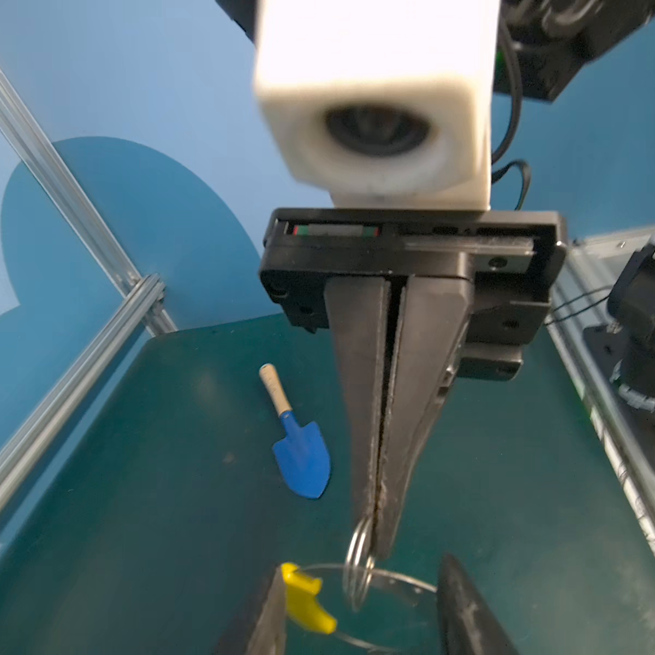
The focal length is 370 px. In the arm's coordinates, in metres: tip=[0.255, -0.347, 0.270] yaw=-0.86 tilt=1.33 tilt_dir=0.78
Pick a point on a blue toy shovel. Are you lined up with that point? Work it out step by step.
Blue toy shovel: at (303, 458)
Going straight down, the gripper lands: below the picture
Offset right in the picture: about -0.125 m
Offset up in the picture: about 0.220 m
Picture right, in the arm's axes = (cos(yaw), sin(yaw)) = (cos(-0.86), sin(-0.86)) = (0.652, -0.758)
Picture up, in the arm's axes = (-sin(yaw), cos(yaw)) = (0.758, 0.652)
Move = offset right * picture right + offset up * picture up = -0.125 * (0.652, -0.758) + 0.220 * (0.758, 0.652) = (0.085, 0.238) m
Target = tip + move = (0.255, -0.347) + (0.085, 0.238) = (0.340, -0.109) m
Length of the move = sqrt(0.085^2 + 0.238^2) = 0.253 m
Lined up (within 0.02 m)? 0.253 >= 0.02, so no
